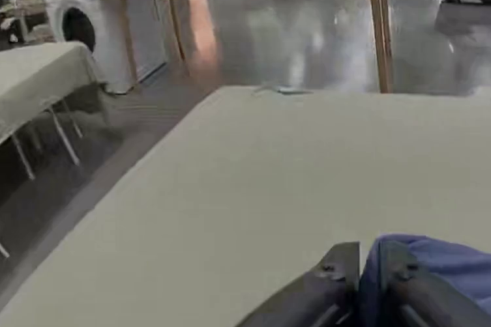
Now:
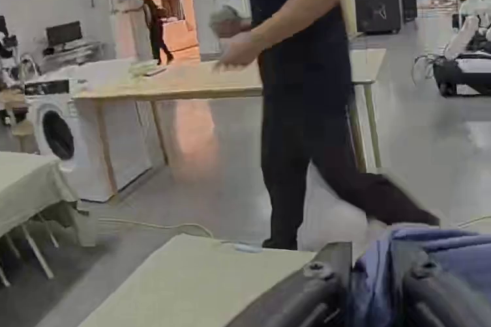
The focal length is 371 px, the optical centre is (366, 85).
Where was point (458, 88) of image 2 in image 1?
out of view
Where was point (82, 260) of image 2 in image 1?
[107, 146]
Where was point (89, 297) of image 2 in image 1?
[118, 174]
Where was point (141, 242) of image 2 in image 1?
[166, 123]
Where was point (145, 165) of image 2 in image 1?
[162, 59]
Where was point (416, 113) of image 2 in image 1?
[421, 15]
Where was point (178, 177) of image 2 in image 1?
[194, 70]
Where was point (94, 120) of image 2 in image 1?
[118, 11]
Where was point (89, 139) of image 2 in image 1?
[112, 30]
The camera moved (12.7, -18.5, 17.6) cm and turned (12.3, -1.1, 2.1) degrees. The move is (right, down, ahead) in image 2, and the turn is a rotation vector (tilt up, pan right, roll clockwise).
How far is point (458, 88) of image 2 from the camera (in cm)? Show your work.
In image 1: out of view, so can't triangulate
Depth by eye: about 358.6 cm
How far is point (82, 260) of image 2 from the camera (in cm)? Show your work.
In image 1: (107, 146)
Lens distortion: too large to triangulate
Depth by eye: about 138.0 cm
